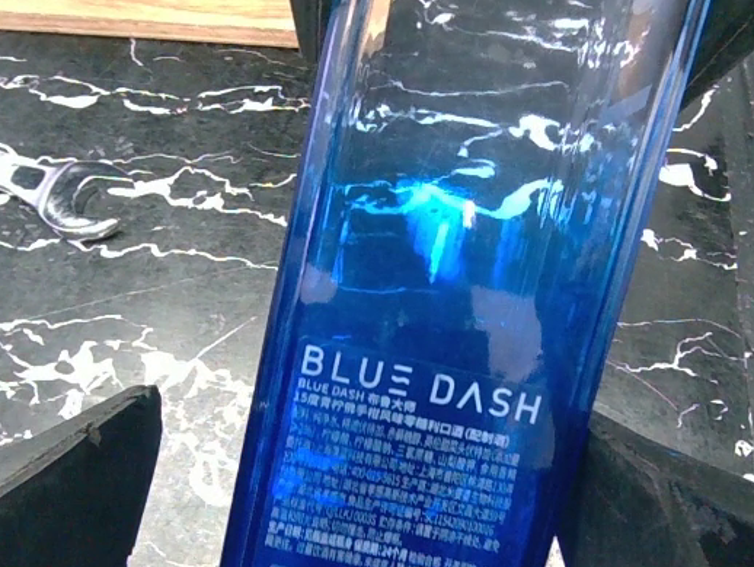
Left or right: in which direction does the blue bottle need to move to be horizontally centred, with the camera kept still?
Left

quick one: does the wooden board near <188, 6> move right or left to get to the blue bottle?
Right

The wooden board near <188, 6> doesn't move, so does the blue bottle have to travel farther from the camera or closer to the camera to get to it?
Farther

